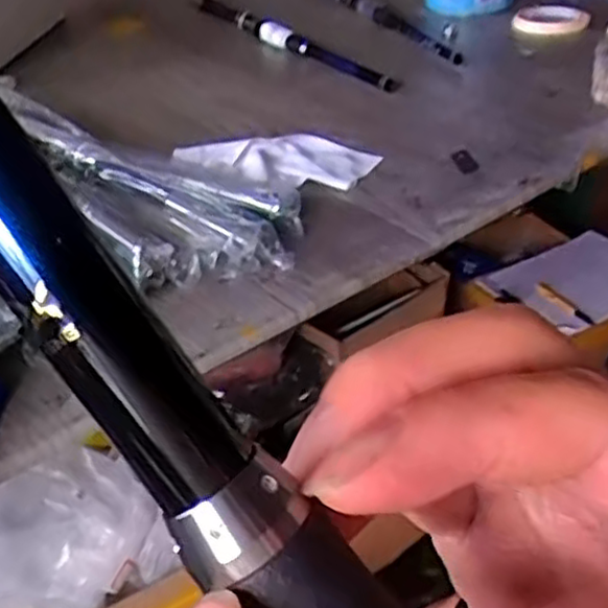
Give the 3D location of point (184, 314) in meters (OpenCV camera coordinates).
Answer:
(-0.079, 0.007, 0.501)

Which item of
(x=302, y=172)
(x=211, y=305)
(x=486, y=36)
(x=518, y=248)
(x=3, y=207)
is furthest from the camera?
(x=518, y=248)

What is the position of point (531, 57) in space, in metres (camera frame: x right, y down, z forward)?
(0.258, -0.279, 0.841)

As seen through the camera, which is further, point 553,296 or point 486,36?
point 553,296

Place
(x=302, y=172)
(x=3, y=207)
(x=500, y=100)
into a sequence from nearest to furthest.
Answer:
1. (x=3, y=207)
2. (x=302, y=172)
3. (x=500, y=100)

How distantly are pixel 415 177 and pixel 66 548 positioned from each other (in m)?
0.599

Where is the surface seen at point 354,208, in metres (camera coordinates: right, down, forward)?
(0.041, -0.077, 0.604)

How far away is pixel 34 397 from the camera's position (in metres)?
0.456

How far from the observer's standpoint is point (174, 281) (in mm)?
527

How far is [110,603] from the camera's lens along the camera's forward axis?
0.926 m

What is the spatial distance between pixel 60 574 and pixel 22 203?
2.895 feet

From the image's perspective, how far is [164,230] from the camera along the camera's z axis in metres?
0.555

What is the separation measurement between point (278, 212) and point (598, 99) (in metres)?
0.376

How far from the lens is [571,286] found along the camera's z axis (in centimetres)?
135.0

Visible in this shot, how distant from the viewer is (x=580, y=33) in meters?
0.864

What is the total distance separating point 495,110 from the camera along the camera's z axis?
718mm

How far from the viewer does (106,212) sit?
54.4cm

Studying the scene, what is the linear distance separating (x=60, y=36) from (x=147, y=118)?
48.1cm

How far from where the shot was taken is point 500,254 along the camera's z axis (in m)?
1.514

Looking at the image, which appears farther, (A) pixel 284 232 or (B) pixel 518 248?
(B) pixel 518 248

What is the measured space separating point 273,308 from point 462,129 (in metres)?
0.310

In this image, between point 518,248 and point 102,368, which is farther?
point 518,248

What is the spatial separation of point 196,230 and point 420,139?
24.5 centimetres
